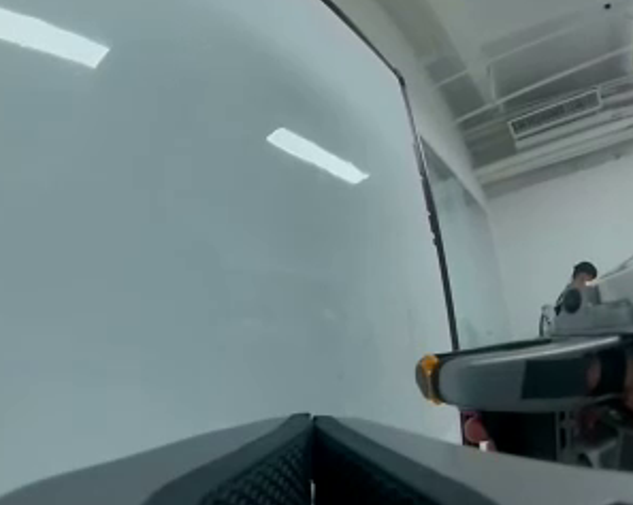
is the orange magnet seen at (427,378) nearer to camera compared to point (265,111)
Answer:
Yes.
Which one is closer to the lens, point (163,335) or point (597,312), in this image?
Answer:
point (163,335)
Looking at this photo, what's the depth of point (559,431)? (Unit: cm)
Answer:
16.3
Quick one: depth of point (538,45)? (Unit: cm)
Answer:
229.8
Please report the distance between the lens and point (427,237). (Unit: cm)
Answer:
43.9
what is distance of point (60,154) to the camera
(Unit: cm)
Answer:
12.6
How long would a straight line from the orange magnet seen at (427,378) to point (427,237) be? (Unit: cm)
Answer:
30.7
Q: distance between point (538,45) and point (597,312)? (Unit: cm)
Answer:
340.5
